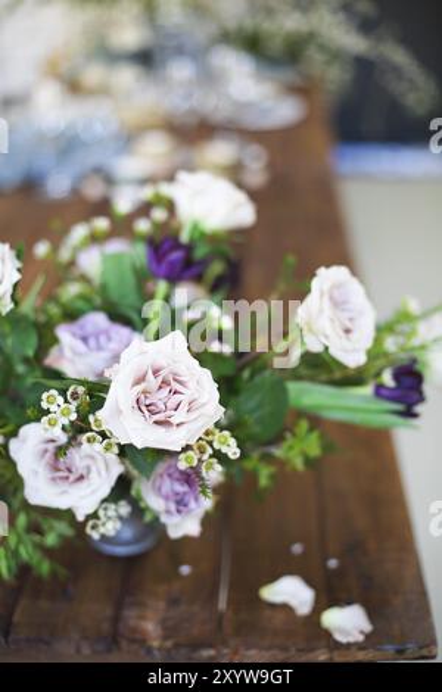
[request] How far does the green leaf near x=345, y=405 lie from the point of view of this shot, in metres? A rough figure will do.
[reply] Around 1.20 metres.
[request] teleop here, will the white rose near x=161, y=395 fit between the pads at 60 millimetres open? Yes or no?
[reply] no
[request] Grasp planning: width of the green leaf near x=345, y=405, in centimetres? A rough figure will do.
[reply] Somewhere near 3 centimetres.
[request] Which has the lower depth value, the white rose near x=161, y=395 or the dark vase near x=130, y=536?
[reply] The white rose, it seems.
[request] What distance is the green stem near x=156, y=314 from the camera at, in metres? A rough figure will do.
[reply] Estimated at 1.09 metres.
